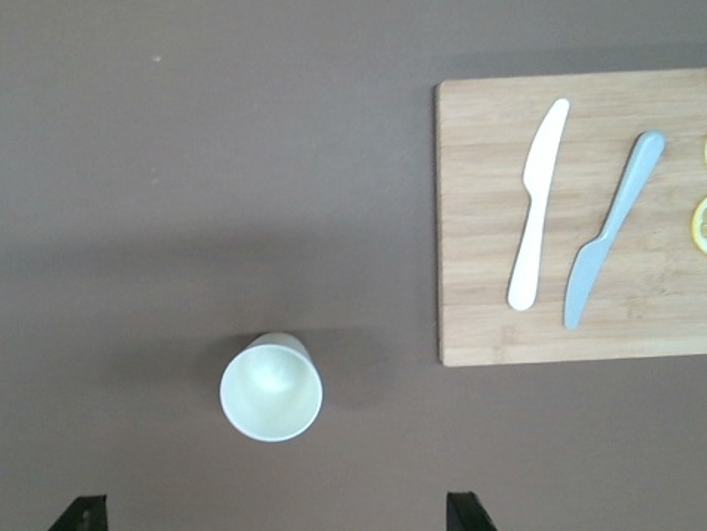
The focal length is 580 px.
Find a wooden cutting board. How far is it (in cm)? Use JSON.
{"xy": [663, 299], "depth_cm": 49.0}
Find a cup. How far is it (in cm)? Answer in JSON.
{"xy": [271, 387], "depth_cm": 49.5}
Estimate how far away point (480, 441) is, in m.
0.525
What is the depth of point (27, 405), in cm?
51.8
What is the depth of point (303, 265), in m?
0.498
